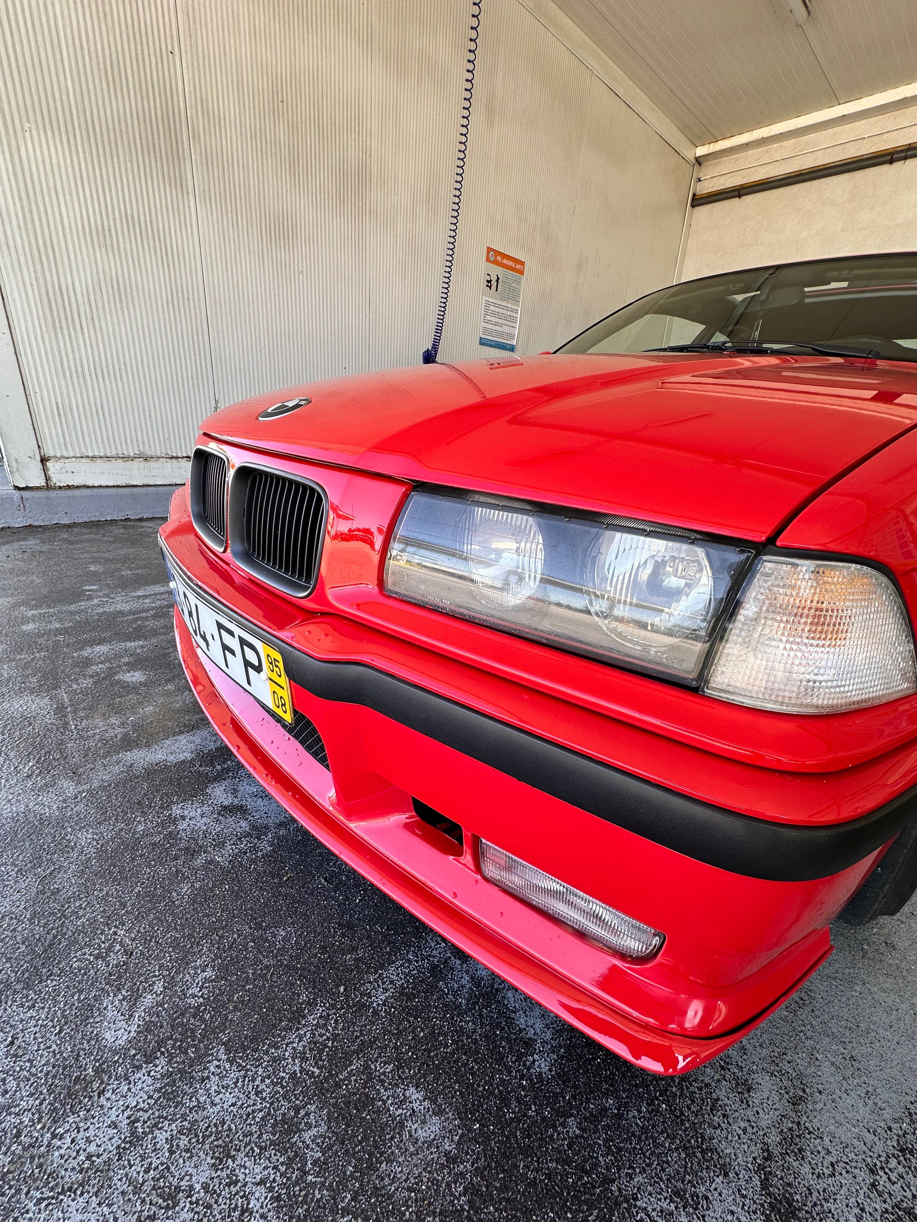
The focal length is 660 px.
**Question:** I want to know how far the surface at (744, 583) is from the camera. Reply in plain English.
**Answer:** In this image, the depth of the surface at (744, 583) is roughly 0.671 meters.

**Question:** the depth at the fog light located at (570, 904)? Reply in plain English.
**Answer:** The camera sees the fog light located at (570, 904) at a depth of 0.802 meters.

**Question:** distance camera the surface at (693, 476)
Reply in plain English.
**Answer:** The camera sees the surface at (693, 476) at a depth of 0.722 meters.

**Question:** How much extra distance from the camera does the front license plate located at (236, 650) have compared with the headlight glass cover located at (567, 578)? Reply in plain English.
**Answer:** The front license plate located at (236, 650) is farther from the camera than the headlight glass cover located at (567, 578) by 0.379 meters.

